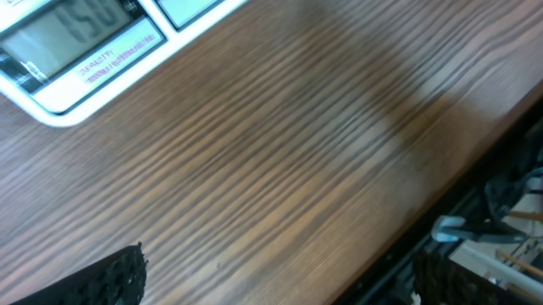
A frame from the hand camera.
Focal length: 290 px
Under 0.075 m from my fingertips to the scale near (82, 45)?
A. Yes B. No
B.
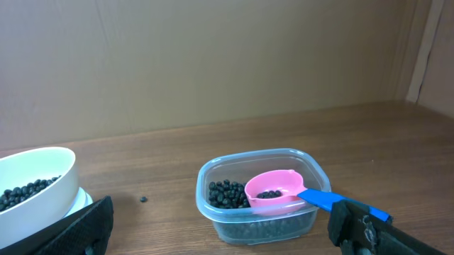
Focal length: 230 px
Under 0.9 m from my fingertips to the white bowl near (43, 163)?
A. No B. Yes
B.
